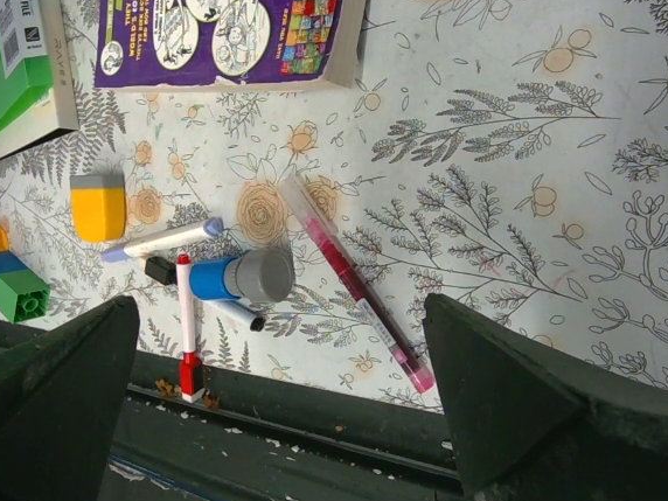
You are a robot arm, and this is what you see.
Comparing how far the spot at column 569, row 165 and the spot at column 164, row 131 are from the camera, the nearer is the spot at column 569, row 165.
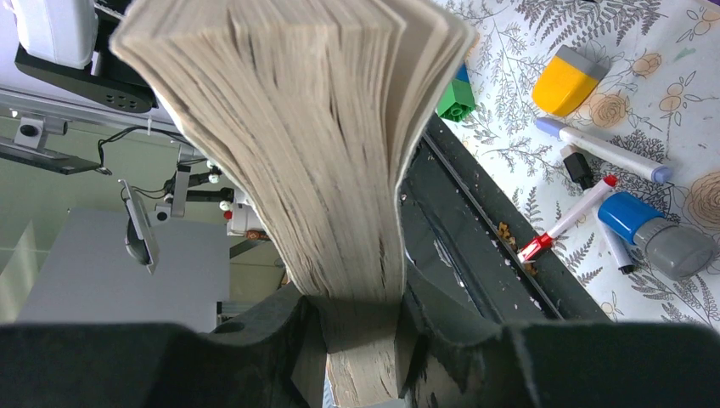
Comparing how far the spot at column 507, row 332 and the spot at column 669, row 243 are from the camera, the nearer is the spot at column 507, row 332.
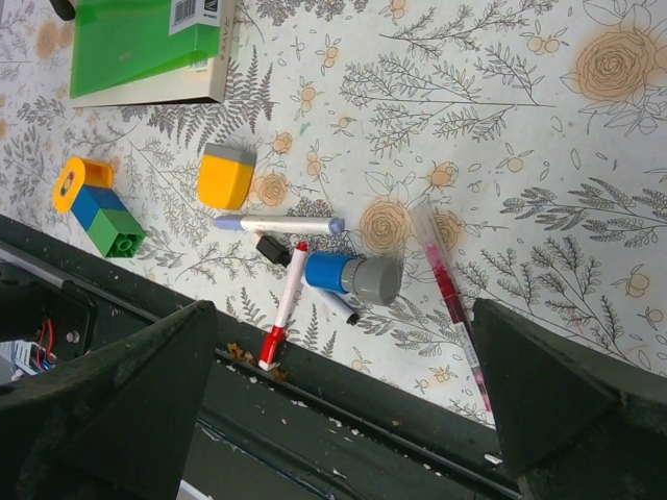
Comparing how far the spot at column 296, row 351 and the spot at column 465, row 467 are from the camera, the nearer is the spot at column 465, row 467.
